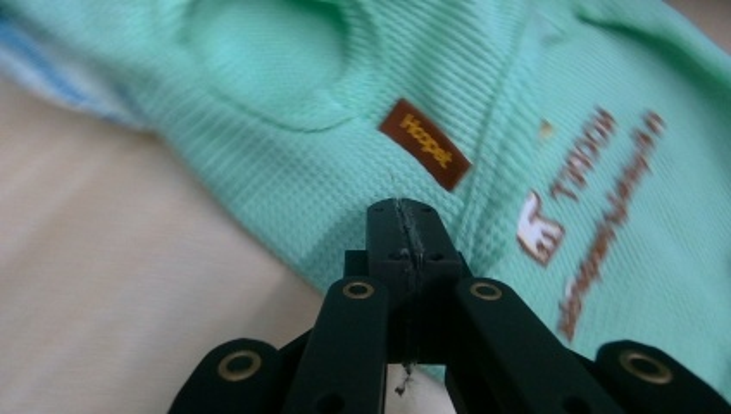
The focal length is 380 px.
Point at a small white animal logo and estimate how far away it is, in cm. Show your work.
Location: (538, 226)
Edge pixels: (521, 208), (553, 253)
Apparent size = √((553 - 521)² + (253 - 208)²) = 55 px
Actual size ≈ 1.5 cm
Distance = focal length · actual size / apparent size = 380 · 1.5 / 55 = 10.4 cm
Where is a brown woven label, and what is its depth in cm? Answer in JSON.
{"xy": [424, 144], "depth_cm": 10.8}
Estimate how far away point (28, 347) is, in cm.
9.4
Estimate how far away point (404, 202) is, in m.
0.098
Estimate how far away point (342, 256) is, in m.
0.092
